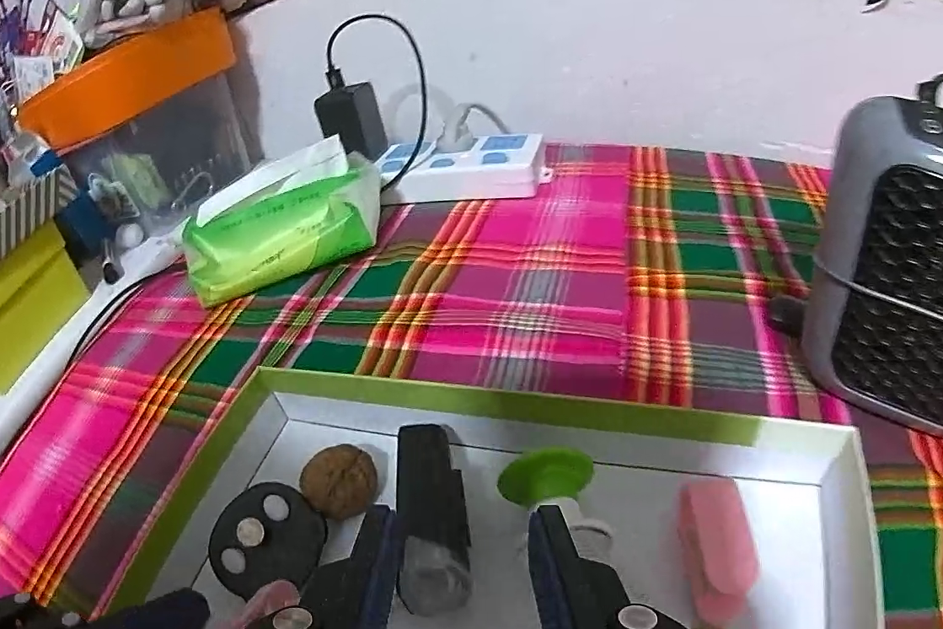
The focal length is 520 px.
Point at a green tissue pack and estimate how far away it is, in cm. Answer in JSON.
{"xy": [281, 230], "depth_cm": 31.6}
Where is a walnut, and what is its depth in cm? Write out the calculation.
Pixel: (340, 481)
Opposite edges: (314, 508), (369, 453)
Apparent span = √((369 − 314)² + (508 − 453)²) = 78 px
True span ≈ 2.9 cm
Distance from the camera = focal length × true span ÷ apparent span = 520 × 2.9 ÷ 78 = 19.3 cm
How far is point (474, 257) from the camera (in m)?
0.307
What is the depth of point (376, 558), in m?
0.098
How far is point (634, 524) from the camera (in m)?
0.171
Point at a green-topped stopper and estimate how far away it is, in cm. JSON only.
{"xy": [547, 479], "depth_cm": 16.3}
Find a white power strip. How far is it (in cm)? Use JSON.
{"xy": [471, 163], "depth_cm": 35.6}
